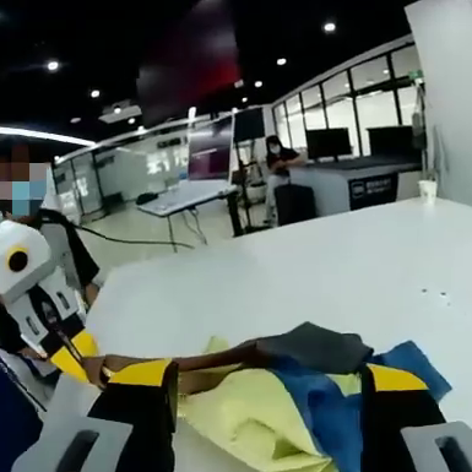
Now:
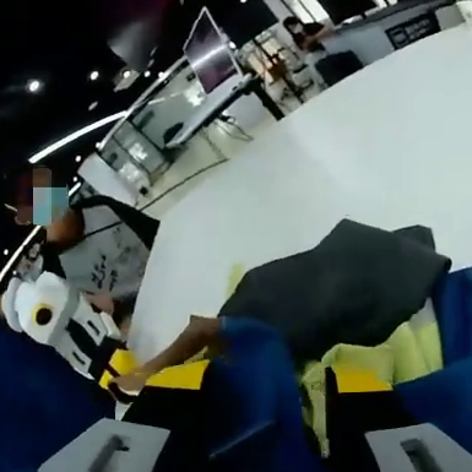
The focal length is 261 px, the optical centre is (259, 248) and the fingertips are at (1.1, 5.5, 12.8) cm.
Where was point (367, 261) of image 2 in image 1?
[323, 345]
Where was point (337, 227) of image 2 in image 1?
[302, 326]
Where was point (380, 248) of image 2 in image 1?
[332, 340]
